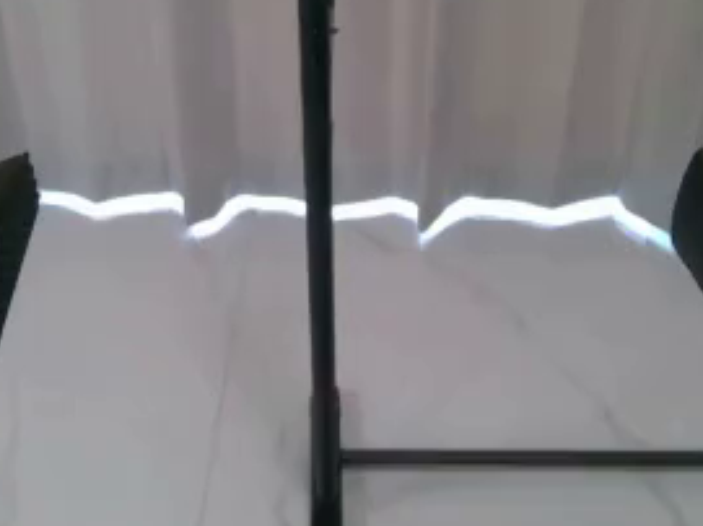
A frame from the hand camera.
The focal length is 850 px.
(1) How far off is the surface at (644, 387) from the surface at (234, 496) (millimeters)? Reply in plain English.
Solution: A string stretched from the surface at (234, 496) to the surface at (644, 387) would measure 591mm.
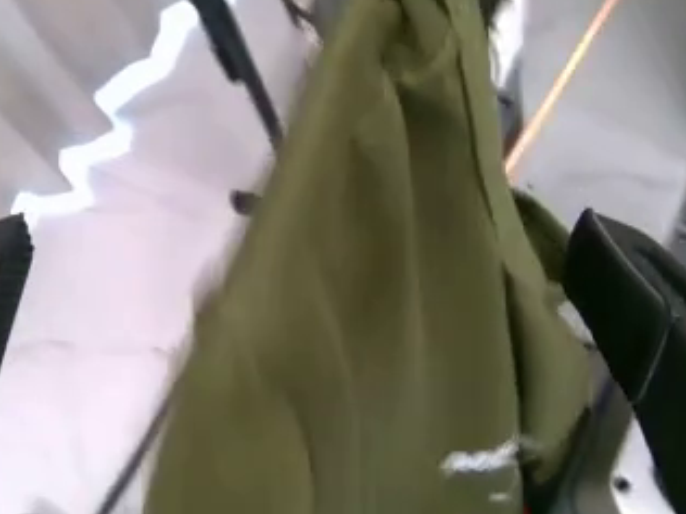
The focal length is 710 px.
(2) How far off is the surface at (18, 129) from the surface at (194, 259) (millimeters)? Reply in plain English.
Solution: A string stretched from the surface at (194, 259) to the surface at (18, 129) would measure 472mm.
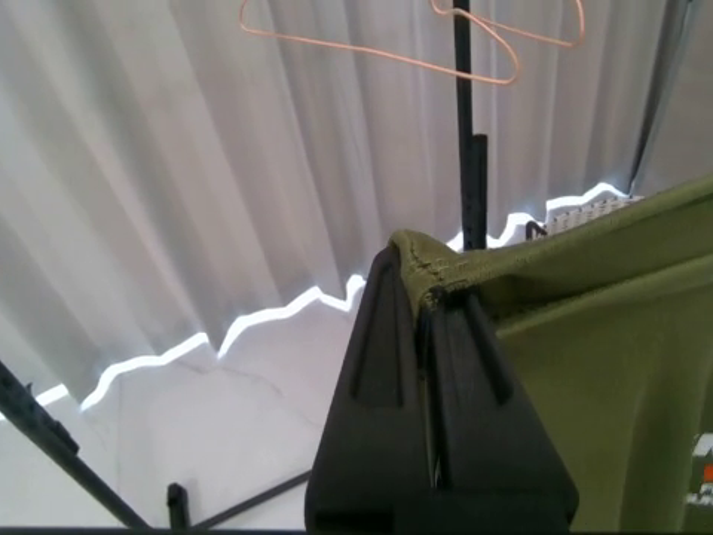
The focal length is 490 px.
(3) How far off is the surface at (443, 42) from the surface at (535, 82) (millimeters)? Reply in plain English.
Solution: A string stretched from the surface at (535, 82) to the surface at (443, 42) would measure 358mm.
